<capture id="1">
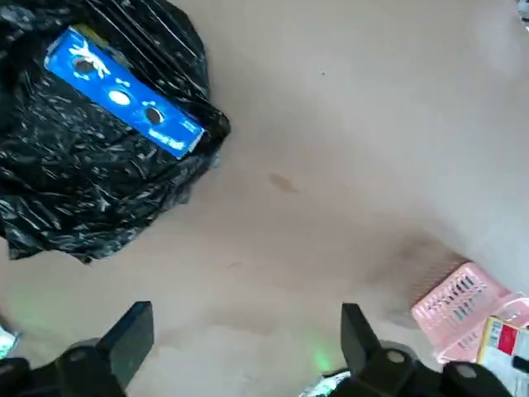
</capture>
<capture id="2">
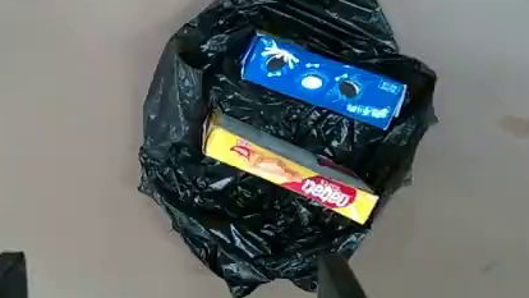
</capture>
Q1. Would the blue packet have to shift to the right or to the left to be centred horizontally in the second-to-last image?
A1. Right

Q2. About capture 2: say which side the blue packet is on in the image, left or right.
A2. Right

